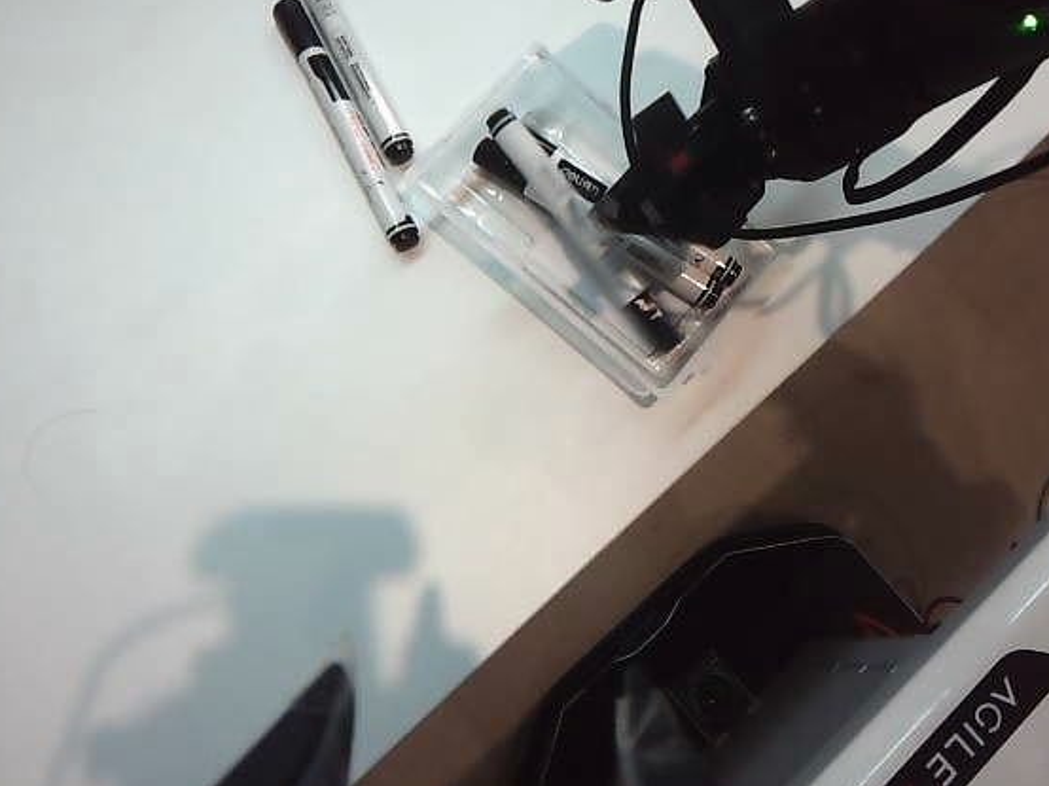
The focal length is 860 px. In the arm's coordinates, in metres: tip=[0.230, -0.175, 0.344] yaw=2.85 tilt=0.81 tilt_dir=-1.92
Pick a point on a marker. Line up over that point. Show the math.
Marker: pixel (292, 21)
Going straight down, the gripper lands at: (503, 640)
Offset right in the picture ~ -0.120 m
Offset up in the picture ~ 0.299 m
Picture right, in the arm's axes = (cos(yaw), sin(yaw)) = (cos(2.85), sin(2.85)) = (-0.958, 0.287)
Picture up, in the arm's axes = (-sin(yaw), cos(yaw)) = (-0.287, -0.958)
Move = offset right * picture right + offset up * picture up = -0.120 * (-0.958, 0.287) + 0.299 * (-0.287, -0.958) = (0.029, -0.321) m
New position = tip + move = (0.230, -0.175) + (0.029, -0.321) = (0.259, -0.496) m
Distance to move = sqrt(0.029**2 + (-0.321)**2) = 0.322 m
Lined up before moving (within 0.02 m)? 0.322 >= 0.02, so no
